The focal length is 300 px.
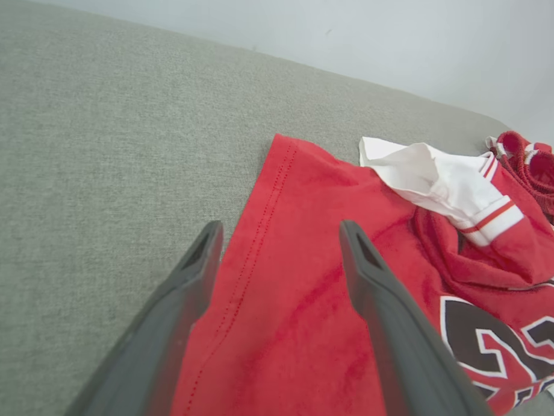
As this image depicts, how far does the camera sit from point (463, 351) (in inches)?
5.70

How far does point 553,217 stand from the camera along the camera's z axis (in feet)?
1.064

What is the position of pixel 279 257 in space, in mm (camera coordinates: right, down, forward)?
(1, 27, 159)

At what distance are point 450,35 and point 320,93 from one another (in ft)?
1.492

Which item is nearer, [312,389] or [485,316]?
[312,389]

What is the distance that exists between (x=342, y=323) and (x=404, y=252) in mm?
67

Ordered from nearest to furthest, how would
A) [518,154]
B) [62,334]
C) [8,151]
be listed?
[62,334] < [8,151] < [518,154]

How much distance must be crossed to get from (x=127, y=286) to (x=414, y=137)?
1.039 feet

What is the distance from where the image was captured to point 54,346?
4.32 inches

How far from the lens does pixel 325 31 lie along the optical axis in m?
0.495

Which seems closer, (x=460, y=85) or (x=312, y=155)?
(x=312, y=155)

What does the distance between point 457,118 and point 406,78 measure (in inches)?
9.17

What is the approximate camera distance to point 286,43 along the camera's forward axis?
1.619 feet

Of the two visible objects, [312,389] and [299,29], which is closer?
[312,389]

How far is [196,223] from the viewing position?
157mm

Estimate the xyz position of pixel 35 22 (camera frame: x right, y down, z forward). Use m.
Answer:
(-0.191, -0.146, 0.213)

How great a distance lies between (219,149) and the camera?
7.61 inches

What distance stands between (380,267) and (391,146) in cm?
21.2

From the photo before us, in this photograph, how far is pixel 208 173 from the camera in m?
0.178

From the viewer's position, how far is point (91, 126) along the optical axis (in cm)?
16.8

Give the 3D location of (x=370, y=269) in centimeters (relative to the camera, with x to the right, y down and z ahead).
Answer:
(2.4, 1.6, 7.8)

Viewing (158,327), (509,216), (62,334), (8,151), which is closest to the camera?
(158,327)

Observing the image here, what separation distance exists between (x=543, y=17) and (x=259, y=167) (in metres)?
0.791
